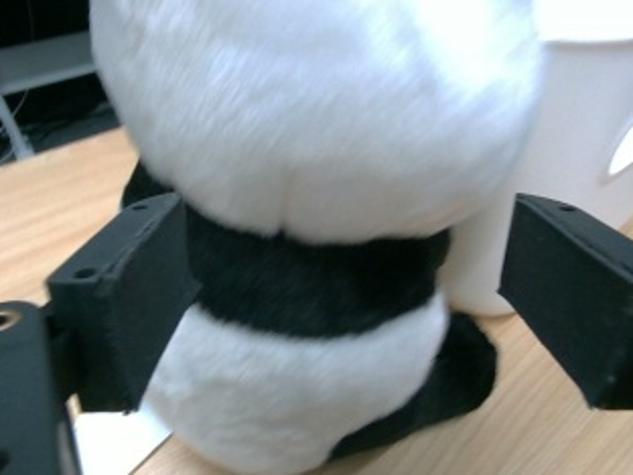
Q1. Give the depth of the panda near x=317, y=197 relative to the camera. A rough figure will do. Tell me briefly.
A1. It's about 11 centimetres away.

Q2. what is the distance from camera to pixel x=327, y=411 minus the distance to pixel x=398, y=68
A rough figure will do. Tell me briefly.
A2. 5 centimetres, approximately.

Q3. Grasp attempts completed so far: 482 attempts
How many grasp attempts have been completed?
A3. So far, 482 grasp attempts have been completed.

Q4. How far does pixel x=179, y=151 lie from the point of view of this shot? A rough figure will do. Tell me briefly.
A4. The depth is 11 centimetres.

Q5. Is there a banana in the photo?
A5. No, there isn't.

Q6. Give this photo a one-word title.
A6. Panda

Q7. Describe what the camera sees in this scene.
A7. A black and white plush panda sits on a light wooden surface, between two dark gripper fingers. A white container with an oval opening stands behind it on the right.

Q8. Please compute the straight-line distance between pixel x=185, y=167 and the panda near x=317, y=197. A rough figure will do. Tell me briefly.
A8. Roughly 3 centimetres.

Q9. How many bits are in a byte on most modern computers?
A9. Eight bits

